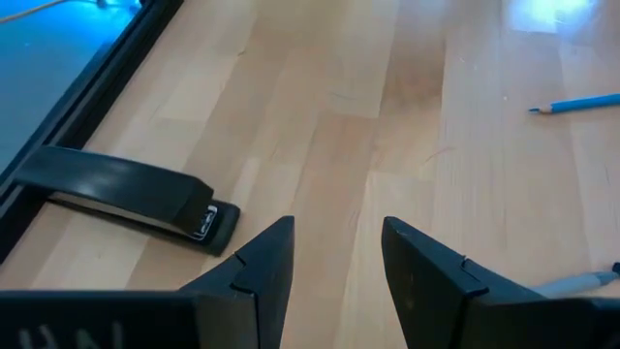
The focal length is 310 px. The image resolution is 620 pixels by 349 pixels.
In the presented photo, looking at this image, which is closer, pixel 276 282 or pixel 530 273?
pixel 276 282

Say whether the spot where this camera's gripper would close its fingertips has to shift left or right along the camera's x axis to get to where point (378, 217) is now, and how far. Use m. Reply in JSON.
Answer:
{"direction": "right", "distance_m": 0.034}

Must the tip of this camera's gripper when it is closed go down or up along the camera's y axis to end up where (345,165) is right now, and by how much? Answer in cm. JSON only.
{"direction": "up", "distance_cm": 2.8}

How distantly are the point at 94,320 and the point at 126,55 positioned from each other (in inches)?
13.11

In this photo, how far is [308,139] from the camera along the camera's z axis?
249mm

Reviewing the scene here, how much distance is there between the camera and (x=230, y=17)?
0.334 m

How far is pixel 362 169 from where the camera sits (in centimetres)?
23.2

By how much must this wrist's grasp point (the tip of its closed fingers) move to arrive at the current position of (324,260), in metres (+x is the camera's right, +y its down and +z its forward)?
(-0.003, 0.034, 0.093)

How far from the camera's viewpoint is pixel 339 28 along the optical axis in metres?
0.309

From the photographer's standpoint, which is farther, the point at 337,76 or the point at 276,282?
the point at 337,76

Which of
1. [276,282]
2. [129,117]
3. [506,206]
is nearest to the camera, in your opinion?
[276,282]

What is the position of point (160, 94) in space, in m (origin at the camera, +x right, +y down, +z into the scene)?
(-0.141, -0.077, 0.289)

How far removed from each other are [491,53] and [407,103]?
9.5cm

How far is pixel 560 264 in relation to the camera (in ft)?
0.617

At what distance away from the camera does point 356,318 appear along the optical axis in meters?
0.185

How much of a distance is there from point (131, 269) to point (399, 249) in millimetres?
198

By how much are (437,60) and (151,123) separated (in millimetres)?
258

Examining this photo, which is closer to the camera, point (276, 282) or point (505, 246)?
point (276, 282)

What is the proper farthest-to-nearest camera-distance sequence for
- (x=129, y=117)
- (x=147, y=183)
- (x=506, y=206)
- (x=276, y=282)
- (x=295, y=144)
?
(x=129, y=117) → (x=295, y=144) → (x=506, y=206) → (x=147, y=183) → (x=276, y=282)

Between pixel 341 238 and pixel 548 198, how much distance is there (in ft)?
0.465

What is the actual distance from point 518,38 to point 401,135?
0.155 meters

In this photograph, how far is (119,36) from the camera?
0.308m

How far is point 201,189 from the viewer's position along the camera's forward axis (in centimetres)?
18.2

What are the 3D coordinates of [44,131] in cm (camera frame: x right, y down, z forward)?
(-22.0, -3.8, 25.4)

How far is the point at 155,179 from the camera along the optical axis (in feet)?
0.597

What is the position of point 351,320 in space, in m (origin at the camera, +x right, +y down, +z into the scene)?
(0.023, 0.084, 0.184)

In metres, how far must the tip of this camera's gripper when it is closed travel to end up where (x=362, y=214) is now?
0.108
